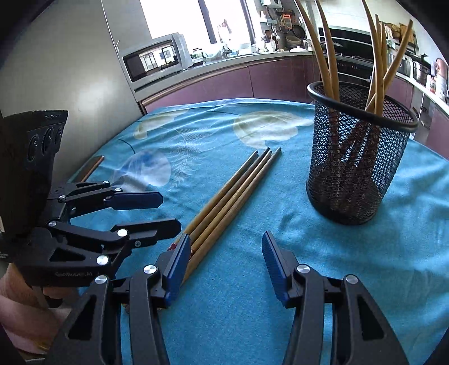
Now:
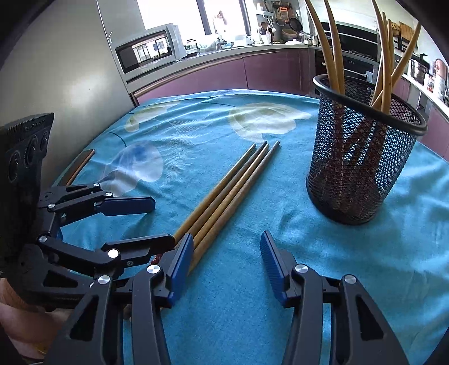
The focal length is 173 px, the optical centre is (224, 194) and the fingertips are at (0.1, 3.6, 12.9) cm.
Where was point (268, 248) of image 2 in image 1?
[269, 246]
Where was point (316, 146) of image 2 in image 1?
[314, 150]
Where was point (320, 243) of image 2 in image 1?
[319, 242]
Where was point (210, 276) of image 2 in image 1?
[213, 273]
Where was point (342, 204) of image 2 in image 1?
[340, 205]
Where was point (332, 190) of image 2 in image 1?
[329, 191]
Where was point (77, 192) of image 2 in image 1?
[87, 187]
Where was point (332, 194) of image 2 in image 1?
[330, 196]
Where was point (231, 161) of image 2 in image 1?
[235, 167]
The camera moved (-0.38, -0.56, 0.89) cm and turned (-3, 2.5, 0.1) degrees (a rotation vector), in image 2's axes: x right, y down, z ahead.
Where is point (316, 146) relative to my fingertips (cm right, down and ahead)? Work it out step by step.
Match in image 1: (314, 150)
Lens distortion: too large to triangulate
Depth ≈ 12.1 cm
Right of the camera ≈ 7.4 cm
Down from the camera ≈ -3.8 cm
From the fingertips = (right, down, depth) - fingertips = (7.4, -3.8, 12.1) - (0.1, 3.6, 12.9) = (7.3, -7.4, -0.8) cm
Between the fingers? no
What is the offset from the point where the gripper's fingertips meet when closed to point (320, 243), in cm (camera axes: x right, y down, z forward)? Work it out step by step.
Match in image 1: (319, 242)
Lens distortion: noticeable, but triangulation still works here
Corrected for the turn = (319, 242) rotated by (3, -2.5, -0.1) degrees = (308, 231)
Parallax in x = 308 - 320 = -12 px
Pixels from centre = 308 - 224 = 84 px
Depth = (focal length · move right - pixels from centre · move ahead) / parallax = (173 · (-0.38) - 84 · 0.89) / (-12) = (-65.74 - 74.76) / (-12) = -140.5 / (-12) = 11.7 cm
Right of the camera ≈ 7.5 cm
Down from the camera ≈ 3.8 cm
From the fingertips = (right, down, depth) - fingertips = (7.5, 3.8, 11.7) - (0.1, 3.6, 12.9) = (7.4, 0.2, -1.2) cm
Between the fingers? no
